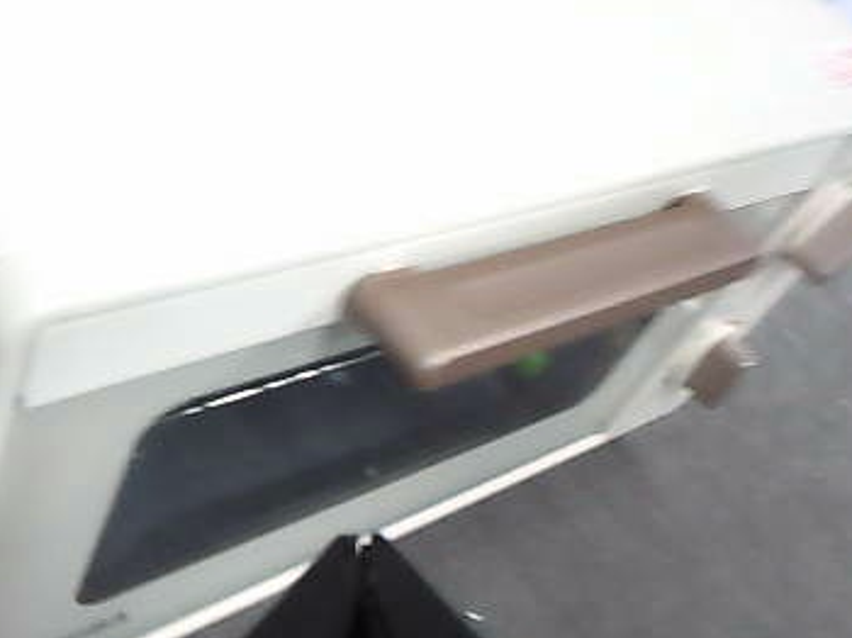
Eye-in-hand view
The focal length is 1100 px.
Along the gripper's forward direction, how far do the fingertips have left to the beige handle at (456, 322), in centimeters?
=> 12.3 centimeters
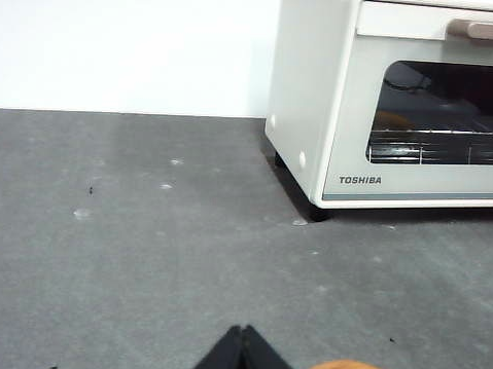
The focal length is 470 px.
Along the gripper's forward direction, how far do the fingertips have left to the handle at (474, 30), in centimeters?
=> 28.0 centimeters
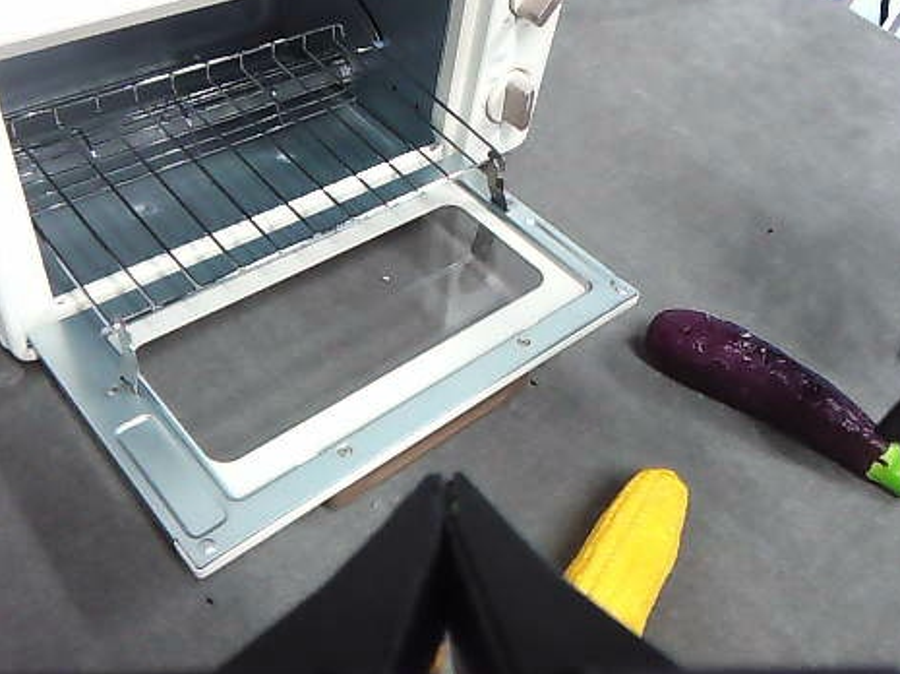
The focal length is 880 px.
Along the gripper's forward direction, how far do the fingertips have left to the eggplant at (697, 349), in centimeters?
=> 37.1 centimeters
